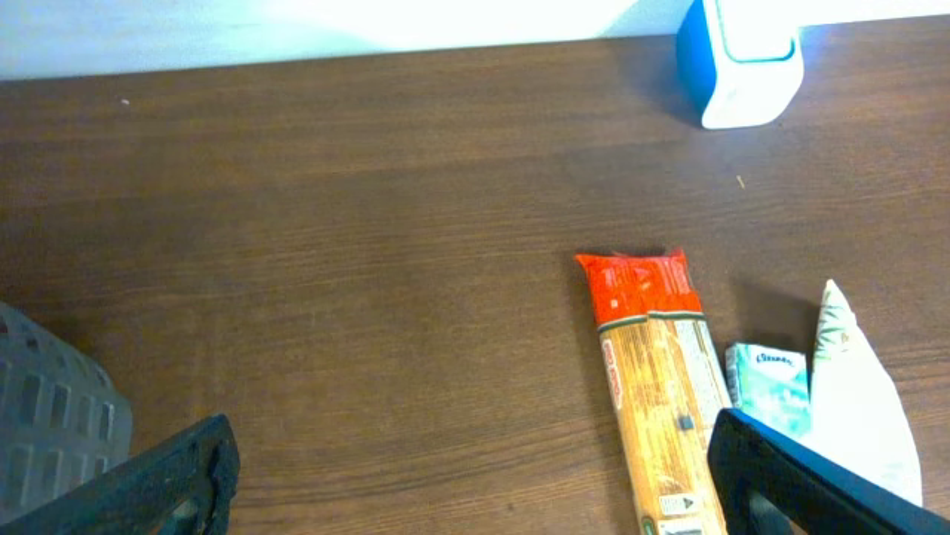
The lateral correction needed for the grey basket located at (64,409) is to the left.
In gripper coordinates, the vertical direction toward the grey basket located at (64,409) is down.
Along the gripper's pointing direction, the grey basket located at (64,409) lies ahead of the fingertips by 12.1 cm.
